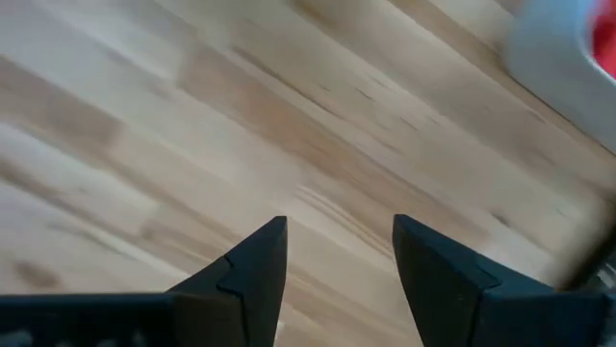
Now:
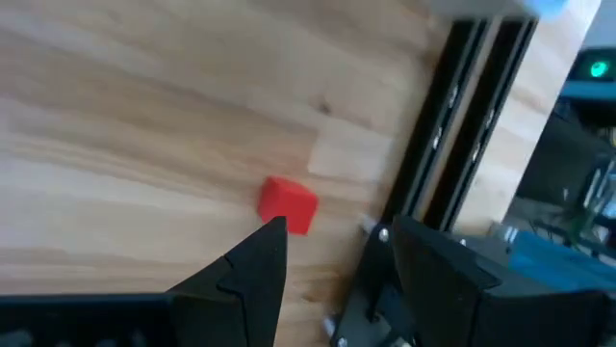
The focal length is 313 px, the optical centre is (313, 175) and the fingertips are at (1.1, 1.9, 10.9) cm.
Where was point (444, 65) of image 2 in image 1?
out of view
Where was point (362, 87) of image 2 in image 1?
[540, 209]
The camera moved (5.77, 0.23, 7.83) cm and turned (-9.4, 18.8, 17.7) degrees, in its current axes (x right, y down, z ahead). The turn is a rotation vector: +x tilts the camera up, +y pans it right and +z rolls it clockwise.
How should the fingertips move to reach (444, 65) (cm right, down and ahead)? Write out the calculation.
Match in image 1: out of view, so can't triangulate
Depth ≈ 26.7 cm
Right of the camera = (x − centre x) × depth / focal length = (444 − 313) × 26.7 / 313 = 11.2 cm
Down from the camera = (y − centre y) × depth / focal length = (65 − 175) × 26.7 / 313 = -9.4 cm
Offset = (right, down, depth) − fingertips = (11.2, -9.4, 26.7) − (1.1, 1.9, 10.9) = (10.1, -11.3, 15.8) cm
Between the fingers? no
